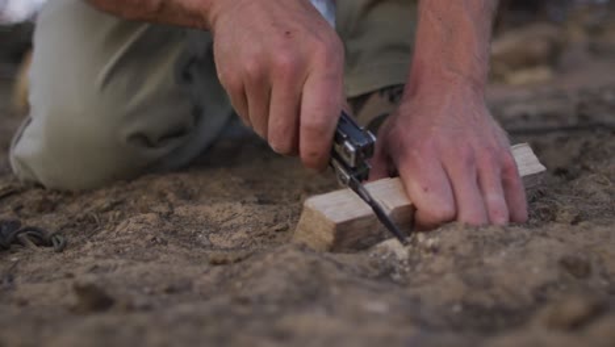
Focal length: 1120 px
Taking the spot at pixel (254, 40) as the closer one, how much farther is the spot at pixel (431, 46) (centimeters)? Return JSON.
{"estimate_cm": 11.9}
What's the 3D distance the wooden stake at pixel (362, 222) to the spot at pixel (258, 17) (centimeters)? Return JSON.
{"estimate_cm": 15.7}
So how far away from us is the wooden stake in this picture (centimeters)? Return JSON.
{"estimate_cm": 74.2}
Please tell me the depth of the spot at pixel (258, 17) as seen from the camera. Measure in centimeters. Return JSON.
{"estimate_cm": 76.5}
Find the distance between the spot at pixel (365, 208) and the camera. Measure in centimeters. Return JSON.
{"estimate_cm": 74.8}
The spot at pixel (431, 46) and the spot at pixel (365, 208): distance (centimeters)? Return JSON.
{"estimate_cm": 18.5}
